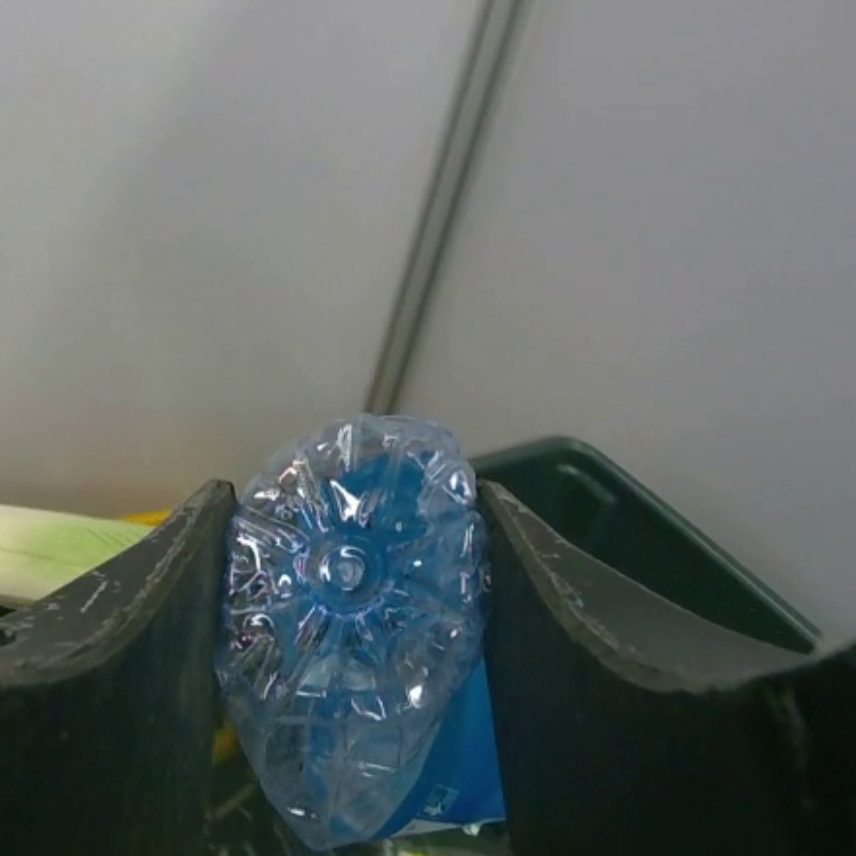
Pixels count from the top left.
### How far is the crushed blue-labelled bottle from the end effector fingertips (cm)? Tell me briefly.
The crushed blue-labelled bottle sits 2.2 cm from the gripper's fingertips.

